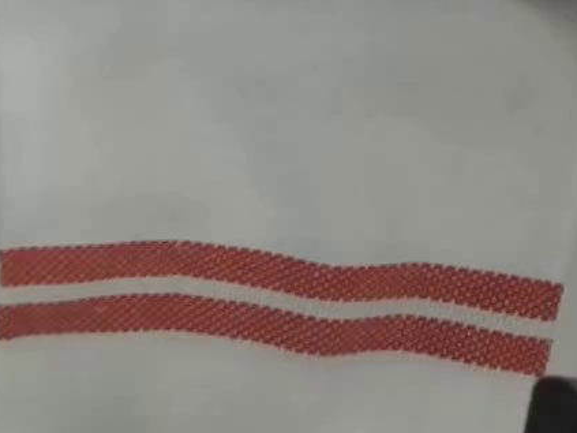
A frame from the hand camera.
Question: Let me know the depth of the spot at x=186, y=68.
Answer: 25.7 cm

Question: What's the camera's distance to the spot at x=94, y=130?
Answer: 25.8 cm

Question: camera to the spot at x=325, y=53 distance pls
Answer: 26.2 cm

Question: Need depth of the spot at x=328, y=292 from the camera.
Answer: 27.9 cm

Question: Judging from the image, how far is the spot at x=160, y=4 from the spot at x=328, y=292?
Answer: 8.9 cm

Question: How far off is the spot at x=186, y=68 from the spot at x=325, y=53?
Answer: 3.4 cm

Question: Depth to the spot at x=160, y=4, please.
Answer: 25.2 cm

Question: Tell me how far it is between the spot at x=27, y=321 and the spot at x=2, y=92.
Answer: 6.4 cm

